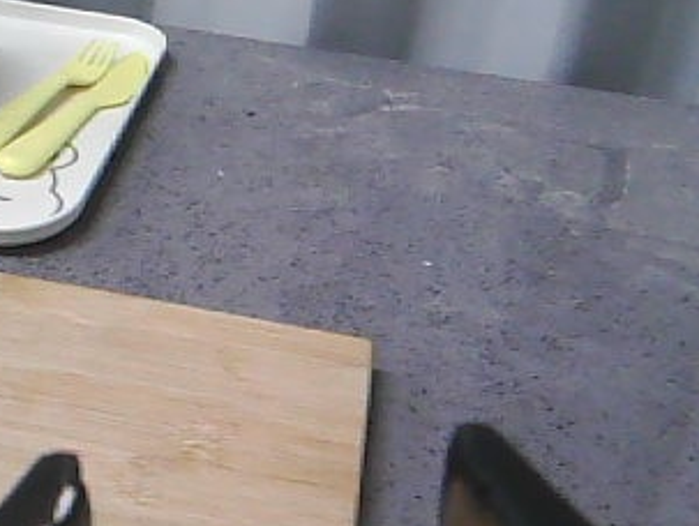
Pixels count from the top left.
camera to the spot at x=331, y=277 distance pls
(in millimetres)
498 mm.
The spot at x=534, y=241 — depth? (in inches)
21.8 in.
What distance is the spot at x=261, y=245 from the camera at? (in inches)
20.1 in.
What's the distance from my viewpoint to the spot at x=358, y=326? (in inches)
18.5 in.
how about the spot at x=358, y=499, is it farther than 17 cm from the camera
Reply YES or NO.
YES.
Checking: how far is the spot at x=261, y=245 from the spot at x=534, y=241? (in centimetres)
13.5 cm.
